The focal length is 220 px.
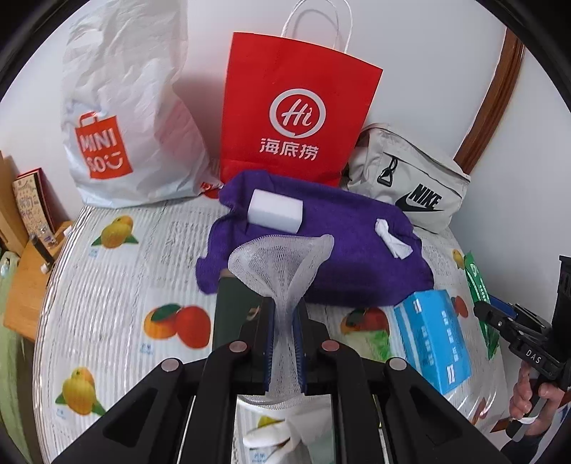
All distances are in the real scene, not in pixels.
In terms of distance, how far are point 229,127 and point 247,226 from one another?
163mm

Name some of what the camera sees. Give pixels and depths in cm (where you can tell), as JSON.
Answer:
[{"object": "white plastic shopping bag", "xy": [125, 125], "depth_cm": 17.5}, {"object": "round table", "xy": [106, 285], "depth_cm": 22.2}, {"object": "white mesh net sleeve", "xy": [281, 264]}, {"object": "beige Nike pouch", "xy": [410, 186], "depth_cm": 38.7}, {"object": "blue box", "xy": [432, 338], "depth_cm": 22.0}, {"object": "white sponge block", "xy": [274, 211], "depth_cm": 31.8}]

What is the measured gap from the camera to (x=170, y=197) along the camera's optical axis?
311 millimetres

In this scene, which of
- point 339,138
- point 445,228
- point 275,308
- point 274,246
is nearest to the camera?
point 275,308

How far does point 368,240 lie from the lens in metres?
0.38

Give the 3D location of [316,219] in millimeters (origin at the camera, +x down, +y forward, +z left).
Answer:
(-49, 375, -59)

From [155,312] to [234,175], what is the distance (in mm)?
266

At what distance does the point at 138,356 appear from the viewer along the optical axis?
0.19 m

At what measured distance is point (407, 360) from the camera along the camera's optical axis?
0.826 feet

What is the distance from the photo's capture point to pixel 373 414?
45 millimetres

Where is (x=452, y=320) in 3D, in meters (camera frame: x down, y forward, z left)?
(0.107, 0.238, -0.251)

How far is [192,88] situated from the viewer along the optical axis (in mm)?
308

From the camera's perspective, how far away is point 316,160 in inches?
14.06

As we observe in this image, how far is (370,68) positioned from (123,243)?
45.3 cm

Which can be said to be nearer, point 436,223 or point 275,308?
point 275,308

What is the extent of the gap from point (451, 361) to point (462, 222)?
0.59m

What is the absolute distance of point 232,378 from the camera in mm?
65

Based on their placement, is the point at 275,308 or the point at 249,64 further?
the point at 249,64
